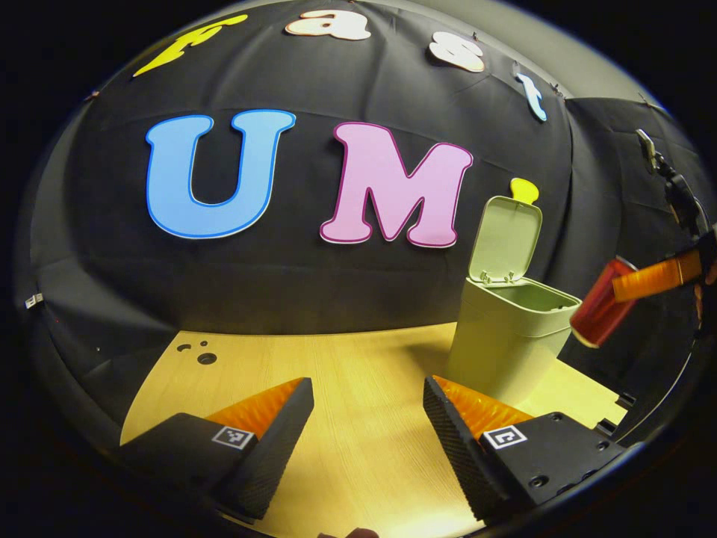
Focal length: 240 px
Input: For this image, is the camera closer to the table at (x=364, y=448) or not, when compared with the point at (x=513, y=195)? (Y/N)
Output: Y.
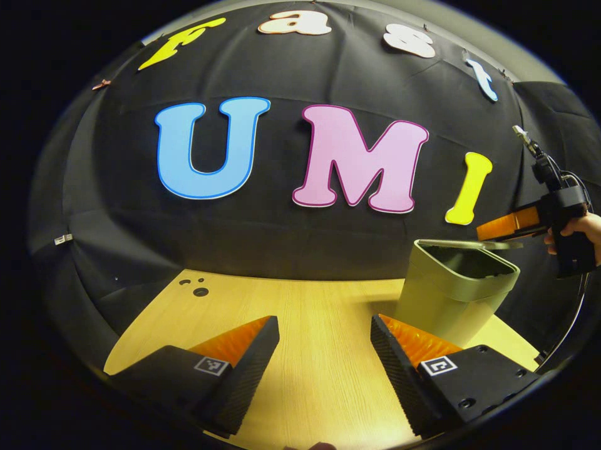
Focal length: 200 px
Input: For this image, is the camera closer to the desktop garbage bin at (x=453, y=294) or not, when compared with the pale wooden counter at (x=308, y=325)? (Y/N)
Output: Y.
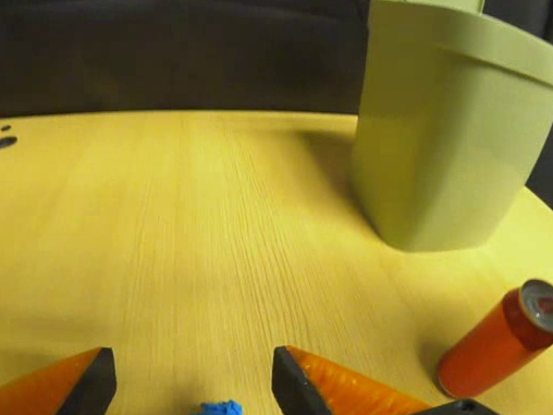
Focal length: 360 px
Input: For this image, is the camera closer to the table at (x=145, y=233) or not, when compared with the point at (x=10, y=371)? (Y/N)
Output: N.
